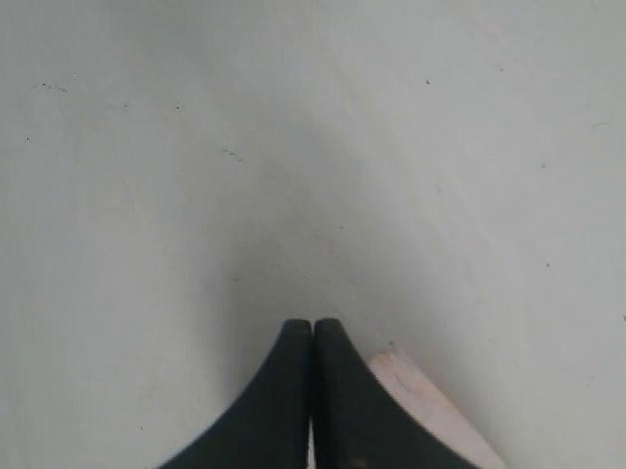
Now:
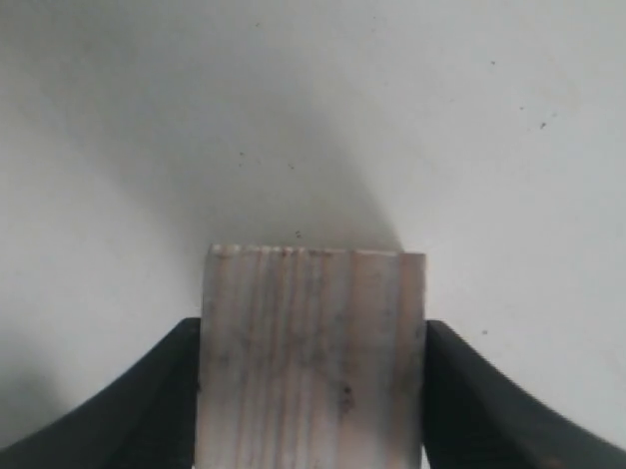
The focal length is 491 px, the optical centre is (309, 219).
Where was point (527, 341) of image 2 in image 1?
out of view
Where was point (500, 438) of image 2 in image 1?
on the gripper
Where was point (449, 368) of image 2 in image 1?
on the gripper
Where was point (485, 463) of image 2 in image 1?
on the gripper
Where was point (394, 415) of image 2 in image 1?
on the gripper
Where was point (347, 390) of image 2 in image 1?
on the gripper
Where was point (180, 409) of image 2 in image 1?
on the gripper
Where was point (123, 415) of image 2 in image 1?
on the gripper
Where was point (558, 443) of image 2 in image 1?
on the gripper
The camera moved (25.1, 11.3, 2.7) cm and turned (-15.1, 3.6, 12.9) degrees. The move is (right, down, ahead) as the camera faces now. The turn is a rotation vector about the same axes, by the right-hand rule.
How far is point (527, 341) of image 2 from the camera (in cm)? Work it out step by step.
Same point in image 1: out of view, so can't triangulate
Depth ≈ 14.5 cm
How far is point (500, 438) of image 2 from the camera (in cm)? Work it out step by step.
Same point in image 1: it moves with the camera, so can't triangulate
Depth ≈ 7.4 cm
